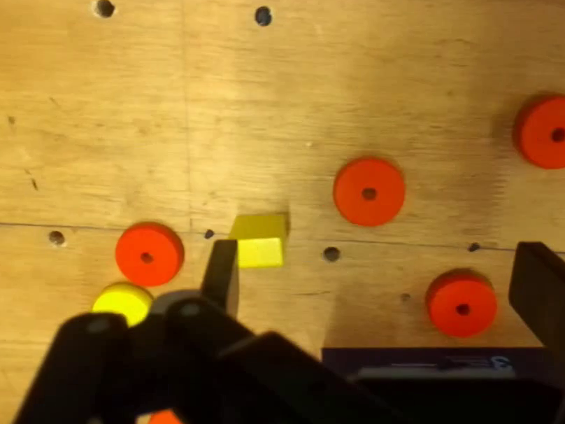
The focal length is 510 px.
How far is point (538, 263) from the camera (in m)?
0.145
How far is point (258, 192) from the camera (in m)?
0.278
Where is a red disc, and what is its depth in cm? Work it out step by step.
Position in the image: (150, 246)
Edge pixels: (115, 254), (183, 254)
Apparent size = 183 − 115 = 68 px
True size ≈ 3.8 cm
Depth = focal length × true size / apparent size = 510 × 3.8 / 68 = 28.5 cm
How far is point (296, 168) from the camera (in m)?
0.273
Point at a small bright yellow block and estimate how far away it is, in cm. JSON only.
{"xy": [259, 229], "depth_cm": 26.3}
